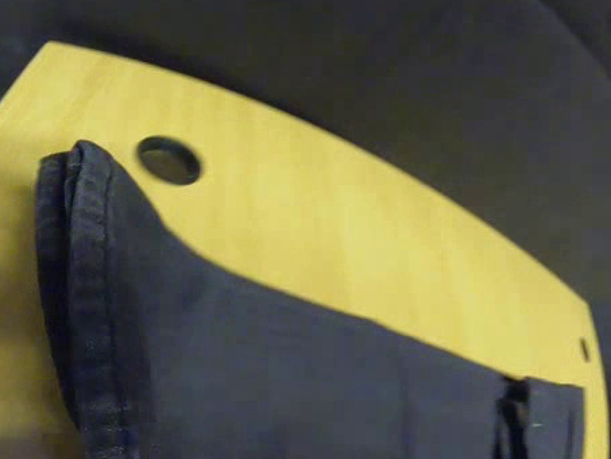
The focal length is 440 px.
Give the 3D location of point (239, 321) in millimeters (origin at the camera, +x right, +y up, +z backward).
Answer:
(-43, -69, -277)

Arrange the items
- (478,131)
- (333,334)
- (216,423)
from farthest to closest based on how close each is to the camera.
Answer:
(478,131), (333,334), (216,423)

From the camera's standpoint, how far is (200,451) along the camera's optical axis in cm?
20.6

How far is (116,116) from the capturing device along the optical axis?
1.166 feet

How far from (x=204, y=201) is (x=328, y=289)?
5.10 inches

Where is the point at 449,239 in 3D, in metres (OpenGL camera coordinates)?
(0.192, -0.006, -0.549)

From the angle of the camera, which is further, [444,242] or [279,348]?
[444,242]

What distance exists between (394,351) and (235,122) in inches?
11.65

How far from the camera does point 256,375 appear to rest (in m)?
0.259

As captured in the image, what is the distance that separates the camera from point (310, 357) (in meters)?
0.295

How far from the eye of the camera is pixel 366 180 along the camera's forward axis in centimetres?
51.0

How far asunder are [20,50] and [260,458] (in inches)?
21.35

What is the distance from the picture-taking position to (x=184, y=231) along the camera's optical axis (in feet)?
1.015

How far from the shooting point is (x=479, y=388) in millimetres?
398

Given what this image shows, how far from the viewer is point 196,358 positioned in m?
0.240

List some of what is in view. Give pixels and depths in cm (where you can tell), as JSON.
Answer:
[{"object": "doubled cuff hem", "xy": [92, 317]}, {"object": "dark jeans", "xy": [328, 425], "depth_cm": 26.7}]

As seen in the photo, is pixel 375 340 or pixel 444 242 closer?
pixel 375 340

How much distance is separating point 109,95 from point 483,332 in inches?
19.47
